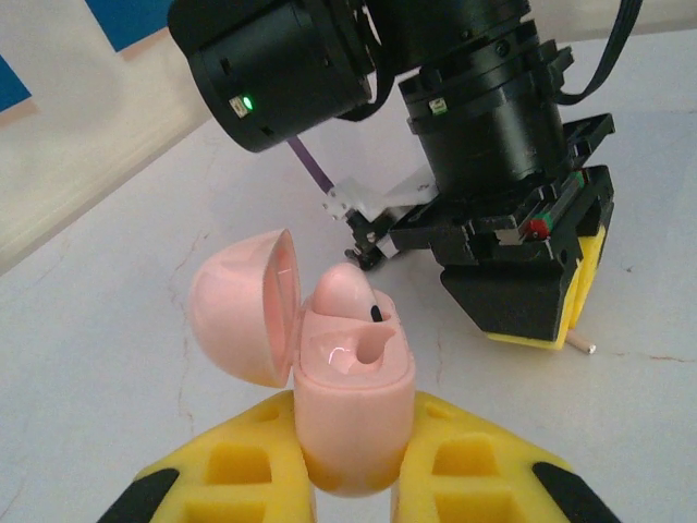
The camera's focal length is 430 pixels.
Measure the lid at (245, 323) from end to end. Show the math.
Real size ≈ 2.5 cm
Edges: (245, 241), (245, 379)
Size in pixels = 379 − 241 = 138 px
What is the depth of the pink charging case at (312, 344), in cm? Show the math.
Real size ≈ 4.6 cm
Edges: (231, 246), (403, 453)
Size in pixels = √((403 − 231)² + (453 − 246)²) = 269 px
Distance = focal length × real size ÷ size in pixels = 430 × 4.6 ÷ 269 = 7.4 cm
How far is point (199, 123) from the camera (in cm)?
68.4
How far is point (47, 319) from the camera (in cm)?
37.5
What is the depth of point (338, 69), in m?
0.159
